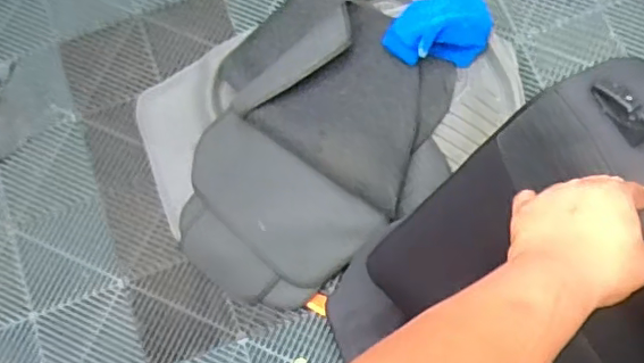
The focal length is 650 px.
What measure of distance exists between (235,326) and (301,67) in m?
0.551

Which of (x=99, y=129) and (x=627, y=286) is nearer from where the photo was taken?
(x=627, y=286)

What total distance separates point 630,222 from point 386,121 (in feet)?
2.996

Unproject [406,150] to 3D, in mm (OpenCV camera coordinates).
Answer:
(173, -63, 1314)

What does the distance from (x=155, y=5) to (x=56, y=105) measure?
12.86 inches

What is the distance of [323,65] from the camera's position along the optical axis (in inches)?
54.07

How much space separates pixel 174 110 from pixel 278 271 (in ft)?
1.419

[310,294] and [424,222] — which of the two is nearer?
[424,222]

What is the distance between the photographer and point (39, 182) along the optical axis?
1478mm

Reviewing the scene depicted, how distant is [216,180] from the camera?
4.562ft

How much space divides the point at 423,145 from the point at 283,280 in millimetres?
402

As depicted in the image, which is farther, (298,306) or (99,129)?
(99,129)

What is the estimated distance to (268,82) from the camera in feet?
4.467

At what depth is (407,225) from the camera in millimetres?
942

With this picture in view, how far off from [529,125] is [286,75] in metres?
0.782

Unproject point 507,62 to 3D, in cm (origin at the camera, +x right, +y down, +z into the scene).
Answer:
(39.7, -25.5, 136.5)

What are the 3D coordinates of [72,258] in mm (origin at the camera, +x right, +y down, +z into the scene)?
(-528, 165, 1411)

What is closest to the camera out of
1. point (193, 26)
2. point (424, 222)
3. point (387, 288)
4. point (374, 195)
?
point (424, 222)

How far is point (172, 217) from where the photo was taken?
140.5cm

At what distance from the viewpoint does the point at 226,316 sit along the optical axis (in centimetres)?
134.4

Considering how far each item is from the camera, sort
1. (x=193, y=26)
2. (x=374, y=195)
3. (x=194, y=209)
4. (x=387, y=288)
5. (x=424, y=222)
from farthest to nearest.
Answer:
(x=193, y=26) → (x=194, y=209) → (x=374, y=195) → (x=387, y=288) → (x=424, y=222)

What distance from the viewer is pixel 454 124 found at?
1.349m

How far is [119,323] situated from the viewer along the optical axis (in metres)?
1.359
